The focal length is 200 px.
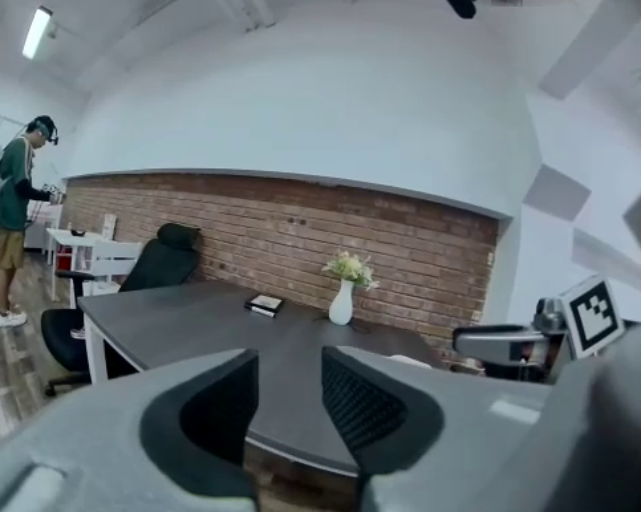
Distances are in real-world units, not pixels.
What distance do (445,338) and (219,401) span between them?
1.207 meters

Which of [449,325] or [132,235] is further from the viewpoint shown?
[132,235]

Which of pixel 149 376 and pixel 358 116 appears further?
pixel 358 116

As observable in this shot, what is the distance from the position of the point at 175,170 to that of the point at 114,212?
3.539ft

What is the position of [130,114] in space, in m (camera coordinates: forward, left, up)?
(1.249, 1.904, 1.486)

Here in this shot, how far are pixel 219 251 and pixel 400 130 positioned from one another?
1.236m

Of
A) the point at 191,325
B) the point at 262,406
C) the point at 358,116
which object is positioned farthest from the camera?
the point at 358,116

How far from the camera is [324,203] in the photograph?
3.551ft

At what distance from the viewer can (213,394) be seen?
0.215ft

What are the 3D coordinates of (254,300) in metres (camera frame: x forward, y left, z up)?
(0.909, 0.314, -0.215)

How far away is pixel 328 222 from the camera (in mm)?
1075

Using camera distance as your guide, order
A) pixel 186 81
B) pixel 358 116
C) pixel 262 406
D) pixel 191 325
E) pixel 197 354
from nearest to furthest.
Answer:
1. pixel 262 406
2. pixel 197 354
3. pixel 191 325
4. pixel 358 116
5. pixel 186 81

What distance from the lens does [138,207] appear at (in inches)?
51.83

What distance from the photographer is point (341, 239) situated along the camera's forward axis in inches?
41.81

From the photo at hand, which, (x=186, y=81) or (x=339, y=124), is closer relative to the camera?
(x=339, y=124)

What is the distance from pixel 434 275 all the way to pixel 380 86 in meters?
1.061

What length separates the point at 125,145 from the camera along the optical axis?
48.43 inches

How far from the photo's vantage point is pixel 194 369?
0.072 metres

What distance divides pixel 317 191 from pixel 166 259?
0.997m

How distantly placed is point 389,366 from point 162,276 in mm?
1264

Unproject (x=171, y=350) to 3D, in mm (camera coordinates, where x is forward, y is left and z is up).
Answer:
(372, 345, -230)

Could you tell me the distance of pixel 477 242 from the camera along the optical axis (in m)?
0.958

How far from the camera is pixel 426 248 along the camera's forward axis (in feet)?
3.276
